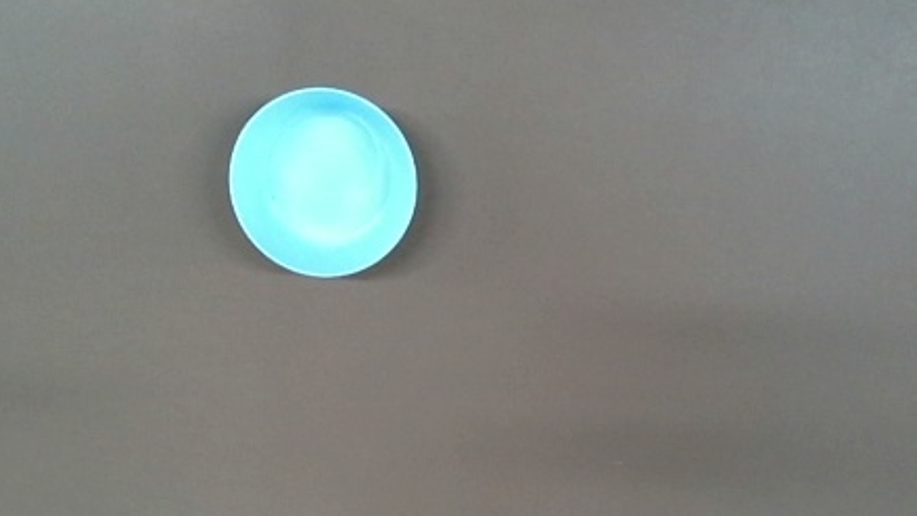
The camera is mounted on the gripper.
Width of the blue bowl please. Answer in a sentence. Answer: It measures about 120 mm.
the depth at the blue bowl? Answer in a sentence. Answer: The blue bowl sits about 553 mm away.
